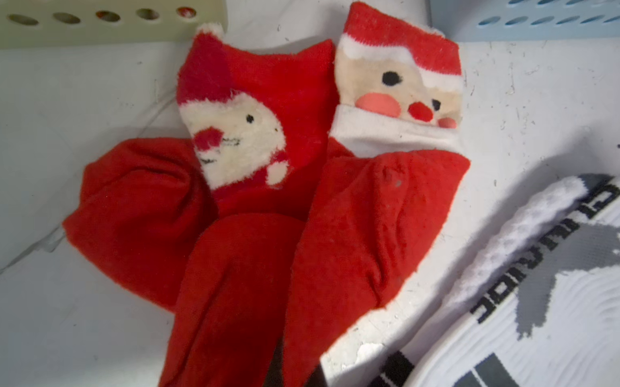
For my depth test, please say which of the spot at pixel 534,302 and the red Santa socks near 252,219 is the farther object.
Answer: the spot at pixel 534,302
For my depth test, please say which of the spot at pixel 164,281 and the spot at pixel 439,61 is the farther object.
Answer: the spot at pixel 439,61
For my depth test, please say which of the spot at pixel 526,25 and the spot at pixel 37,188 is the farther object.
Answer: the spot at pixel 526,25
